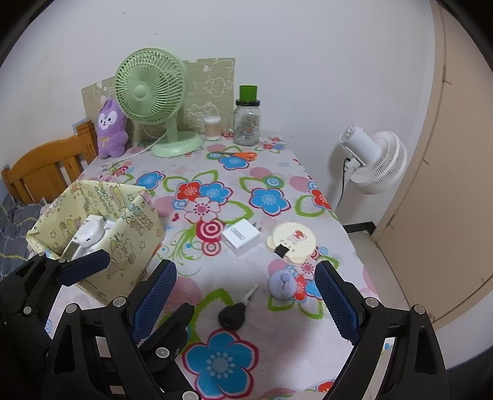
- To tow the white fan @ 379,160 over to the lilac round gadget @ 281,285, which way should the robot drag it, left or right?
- Left.
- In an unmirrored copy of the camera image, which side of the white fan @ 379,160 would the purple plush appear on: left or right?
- Left.
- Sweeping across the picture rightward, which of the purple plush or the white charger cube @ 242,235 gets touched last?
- The white charger cube.
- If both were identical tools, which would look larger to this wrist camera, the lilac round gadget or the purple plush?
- The lilac round gadget.
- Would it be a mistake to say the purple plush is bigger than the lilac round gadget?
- No.
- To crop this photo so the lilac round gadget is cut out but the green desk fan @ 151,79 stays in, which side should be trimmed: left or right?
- Right.
